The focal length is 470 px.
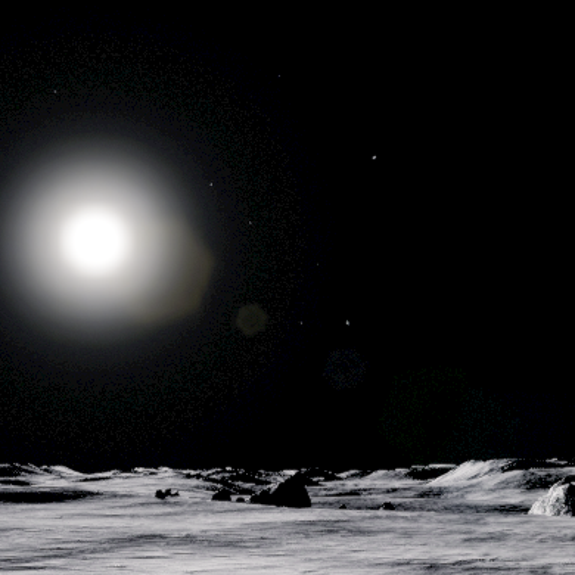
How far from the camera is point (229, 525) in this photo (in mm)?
40734

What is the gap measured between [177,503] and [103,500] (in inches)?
509

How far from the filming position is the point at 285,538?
31.9 m

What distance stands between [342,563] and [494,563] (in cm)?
744

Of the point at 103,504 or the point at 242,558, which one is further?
the point at 103,504

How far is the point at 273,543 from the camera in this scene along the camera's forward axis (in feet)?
97.2

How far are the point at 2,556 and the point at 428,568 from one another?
72.5 ft

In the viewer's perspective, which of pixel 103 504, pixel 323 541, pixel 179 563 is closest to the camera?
pixel 179 563

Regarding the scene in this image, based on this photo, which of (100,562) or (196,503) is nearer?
(100,562)

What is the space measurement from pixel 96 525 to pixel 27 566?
21.3 meters

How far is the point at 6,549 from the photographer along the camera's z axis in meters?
26.2

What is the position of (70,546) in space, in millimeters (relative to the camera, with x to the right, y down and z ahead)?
(-13502, 16415, 27582)

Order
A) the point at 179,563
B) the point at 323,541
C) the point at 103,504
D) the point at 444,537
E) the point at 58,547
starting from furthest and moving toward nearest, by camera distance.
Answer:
the point at 103,504
the point at 444,537
the point at 323,541
the point at 58,547
the point at 179,563

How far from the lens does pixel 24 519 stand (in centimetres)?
4449

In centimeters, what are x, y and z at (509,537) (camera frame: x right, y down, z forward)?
(1697, 1950, 3369)

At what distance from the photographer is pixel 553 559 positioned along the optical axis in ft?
75.1

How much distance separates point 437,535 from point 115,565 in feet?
81.3

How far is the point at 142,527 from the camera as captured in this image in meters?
38.8

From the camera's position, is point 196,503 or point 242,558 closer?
point 242,558

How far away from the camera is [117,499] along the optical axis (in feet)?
245

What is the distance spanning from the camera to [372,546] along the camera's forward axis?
28316mm

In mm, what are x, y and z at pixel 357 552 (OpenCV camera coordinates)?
(4073, 15668, 25564)

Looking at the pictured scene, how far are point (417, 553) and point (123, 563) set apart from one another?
52.2ft
